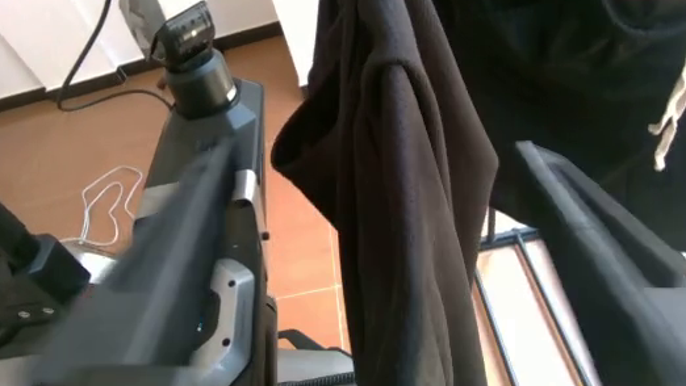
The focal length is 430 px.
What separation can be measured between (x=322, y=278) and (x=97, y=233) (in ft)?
4.209

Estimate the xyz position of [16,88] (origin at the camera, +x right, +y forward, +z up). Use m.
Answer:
(-2.396, 3.057, 0.768)

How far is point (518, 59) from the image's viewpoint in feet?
1.369

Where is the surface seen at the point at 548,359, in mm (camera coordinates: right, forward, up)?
(534, 1107, -432)

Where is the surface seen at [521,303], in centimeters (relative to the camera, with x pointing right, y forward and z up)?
(51.3, 122.8, -32.1)

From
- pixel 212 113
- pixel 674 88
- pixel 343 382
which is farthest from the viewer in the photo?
pixel 343 382

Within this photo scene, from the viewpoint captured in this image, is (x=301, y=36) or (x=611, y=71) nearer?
(x=611, y=71)

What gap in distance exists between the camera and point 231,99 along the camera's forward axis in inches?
23.84

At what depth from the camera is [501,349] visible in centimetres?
115.6

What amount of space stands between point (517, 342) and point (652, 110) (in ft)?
2.945

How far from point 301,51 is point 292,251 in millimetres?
1036

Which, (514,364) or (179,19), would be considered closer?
(179,19)

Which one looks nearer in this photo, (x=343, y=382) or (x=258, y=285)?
(x=258, y=285)

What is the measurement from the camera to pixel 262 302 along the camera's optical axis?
1.448 ft

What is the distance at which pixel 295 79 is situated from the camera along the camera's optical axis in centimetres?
241.6

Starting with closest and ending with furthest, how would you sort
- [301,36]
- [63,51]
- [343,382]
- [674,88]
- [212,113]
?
[674,88], [212,113], [343,382], [301,36], [63,51]

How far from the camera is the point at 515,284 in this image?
50.14 inches

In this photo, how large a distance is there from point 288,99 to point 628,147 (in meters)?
1.961

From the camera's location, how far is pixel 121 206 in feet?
7.136

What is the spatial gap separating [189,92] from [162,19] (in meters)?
0.145

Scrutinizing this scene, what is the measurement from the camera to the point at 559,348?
1.116m

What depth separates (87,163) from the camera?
8.358ft

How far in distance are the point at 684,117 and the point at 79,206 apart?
2558 millimetres
